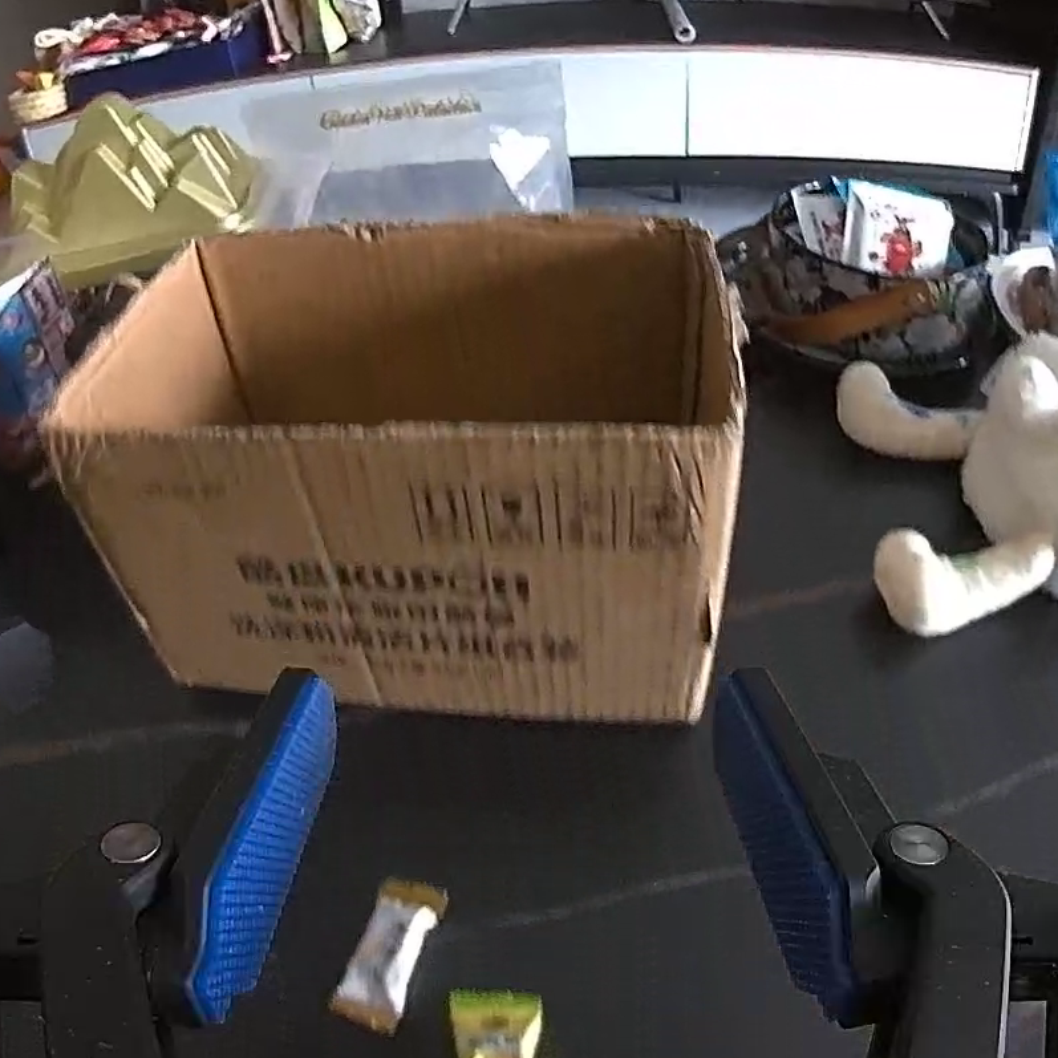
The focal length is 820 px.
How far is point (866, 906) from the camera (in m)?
0.070
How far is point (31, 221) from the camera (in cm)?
46.5
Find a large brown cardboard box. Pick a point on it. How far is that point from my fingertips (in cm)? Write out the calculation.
Where the fingertips would meet: at (530, 688), depth ≈ 12.9 cm
Large brown cardboard box: at (441, 467), depth ≈ 23.1 cm
Forward = object depth − fingertip depth = 23.1 − 12.9 = 10.2 cm
Right of the fingertips ≈ -2.4 cm
Down from the fingertips ≈ -3.5 cm
Distance = √(forward² + right² + down²) = √(10.2² + (-2.4)² + (-3.5)²) = 11.0 cm
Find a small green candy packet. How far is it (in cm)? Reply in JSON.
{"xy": [493, 1025], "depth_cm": 22.7}
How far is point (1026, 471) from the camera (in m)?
0.331
